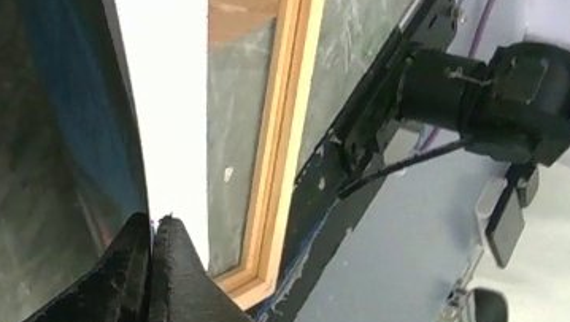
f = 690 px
Is the camera closer to pixel x=221, y=91 than to pixel x=223, y=321? Answer: nope
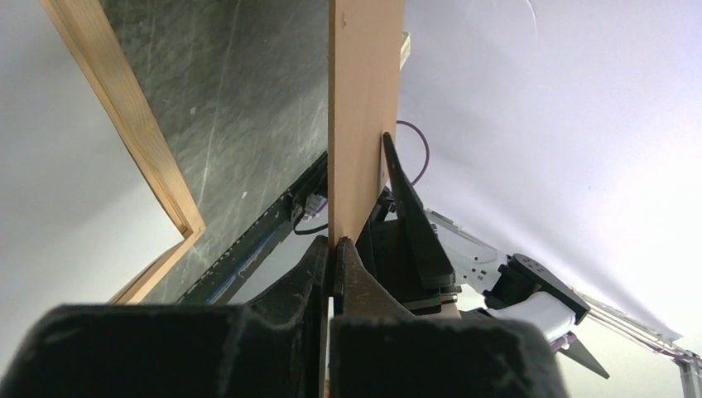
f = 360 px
Is the camera closer to pixel x=53, y=259 than to pixel x=668, y=250? Answer: yep
